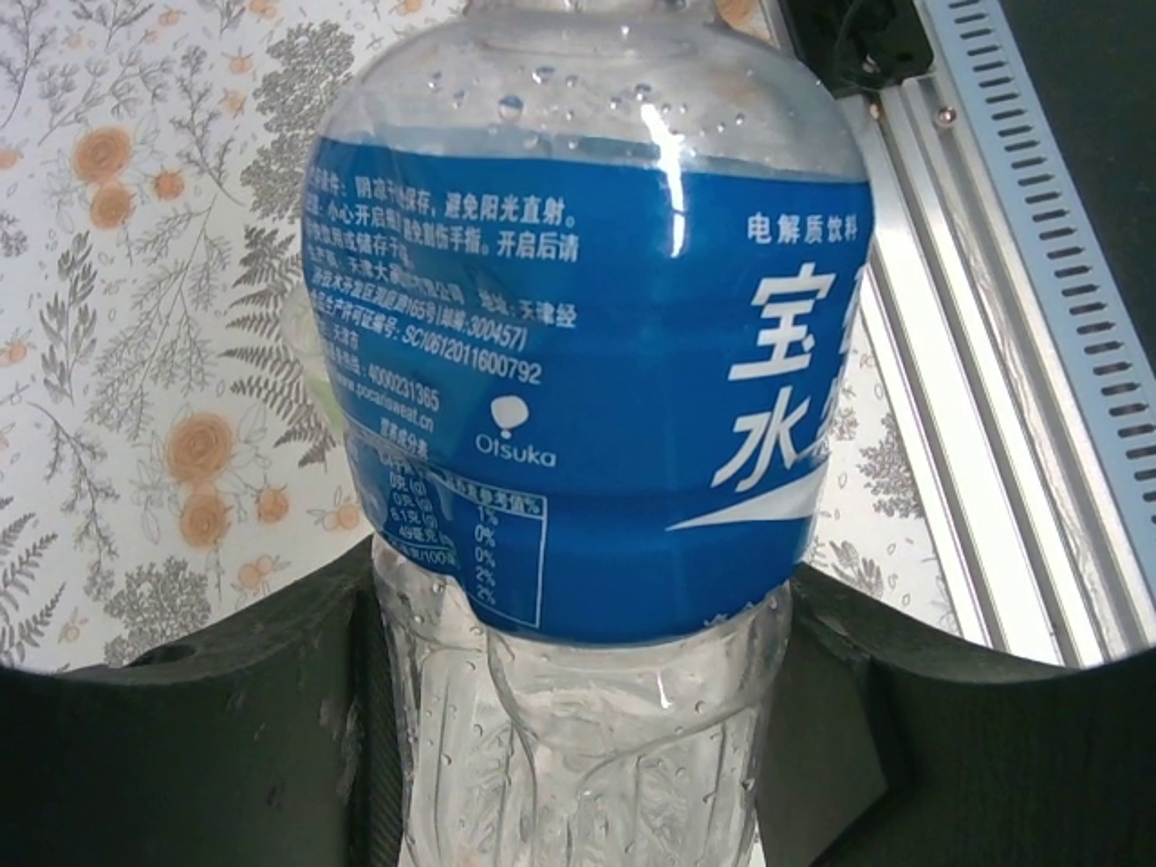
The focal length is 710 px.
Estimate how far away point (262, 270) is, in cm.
41.8
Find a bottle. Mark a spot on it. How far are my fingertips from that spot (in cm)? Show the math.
Where the fingertips would meet: at (577, 524), depth: about 14.9 cm
Bottle: at (587, 217), depth: about 5.3 cm
Ahead = object depth - fingertip depth = 5.3 - 14.9 = -9.6 cm
Right of the fingertips: about 0.0 cm
Down from the fingertips: about -3.5 cm
Total distance = sqrt(ahead^2 + right^2 + down^2) = sqrt((-9.6)^2 + 0.0^2 + (-3.5)^2) = 10.2 cm
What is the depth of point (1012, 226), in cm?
37.8
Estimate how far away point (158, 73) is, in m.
0.461
